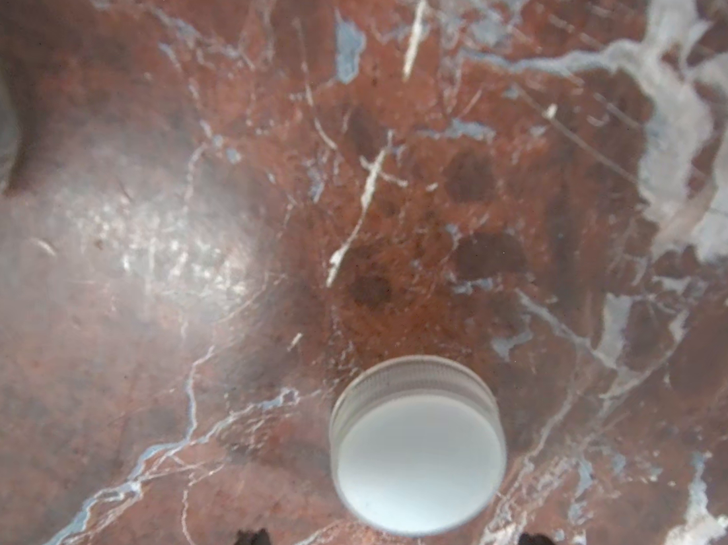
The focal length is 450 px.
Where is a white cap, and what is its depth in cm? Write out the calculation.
Position in the image: (416, 431)
Opposite edges: (395, 359), (436, 532)
Size in pixels = √((436 - 395)² + (532 - 359)²) = 178 px
True size ≈ 4.1 cm
Distance from the camera = focal length · true size / size in pixels = 450 · 4.1 / 178 = 10.4 cm
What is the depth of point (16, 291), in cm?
9.1
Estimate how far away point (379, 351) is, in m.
0.100
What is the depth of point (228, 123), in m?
0.080
